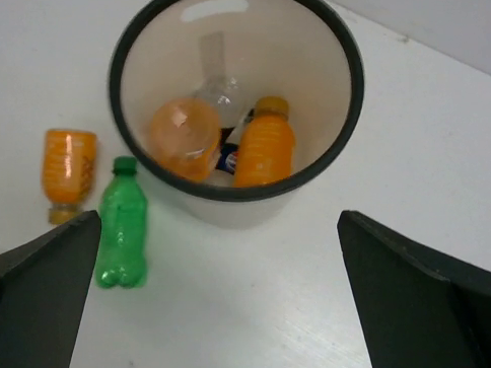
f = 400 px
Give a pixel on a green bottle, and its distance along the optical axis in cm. column 121, row 221, 47.2 centimetres
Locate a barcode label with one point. No barcode label in view, so I can't say.
